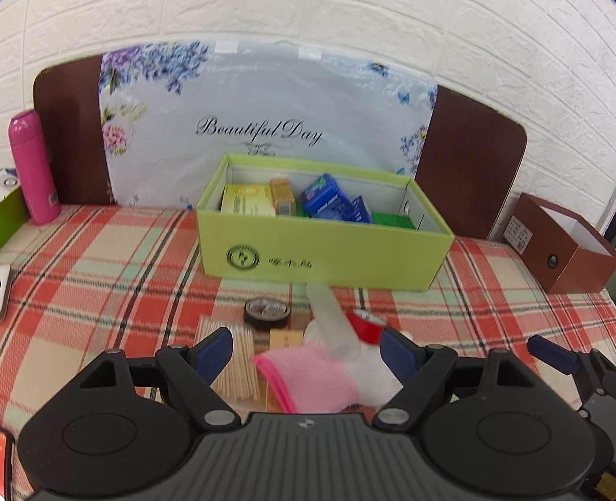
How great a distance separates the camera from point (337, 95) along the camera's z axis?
13.86 inches

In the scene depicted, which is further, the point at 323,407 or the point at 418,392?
the point at 323,407

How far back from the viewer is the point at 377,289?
1.153ft

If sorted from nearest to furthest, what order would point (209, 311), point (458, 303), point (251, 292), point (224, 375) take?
point (224, 375) < point (209, 311) < point (251, 292) < point (458, 303)

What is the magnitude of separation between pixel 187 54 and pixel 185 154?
146mm

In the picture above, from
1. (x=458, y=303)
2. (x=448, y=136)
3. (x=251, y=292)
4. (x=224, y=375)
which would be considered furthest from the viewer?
(x=448, y=136)

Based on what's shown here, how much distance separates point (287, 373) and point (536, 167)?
599mm

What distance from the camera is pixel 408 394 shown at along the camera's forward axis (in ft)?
0.222

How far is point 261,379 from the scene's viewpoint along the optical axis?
0.778 feet

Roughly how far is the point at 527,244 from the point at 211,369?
1.896 feet

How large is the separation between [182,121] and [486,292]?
49.9 cm

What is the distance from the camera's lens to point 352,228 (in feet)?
0.944

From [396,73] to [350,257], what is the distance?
26.2 centimetres

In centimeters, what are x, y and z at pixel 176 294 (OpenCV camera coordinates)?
(-14.3, 4.7, 29.6)

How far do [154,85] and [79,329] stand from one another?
1.048 ft

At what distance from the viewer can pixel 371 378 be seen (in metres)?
0.218

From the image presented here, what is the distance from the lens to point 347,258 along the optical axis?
31.5 centimetres

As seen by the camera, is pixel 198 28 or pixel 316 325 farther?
pixel 198 28

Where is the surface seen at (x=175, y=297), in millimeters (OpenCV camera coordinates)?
(-143, 50, 292)

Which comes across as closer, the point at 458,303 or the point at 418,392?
the point at 418,392

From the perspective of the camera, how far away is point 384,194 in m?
0.437

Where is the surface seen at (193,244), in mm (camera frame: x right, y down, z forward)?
(-148, -8, 363)

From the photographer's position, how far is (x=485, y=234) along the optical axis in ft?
1.666
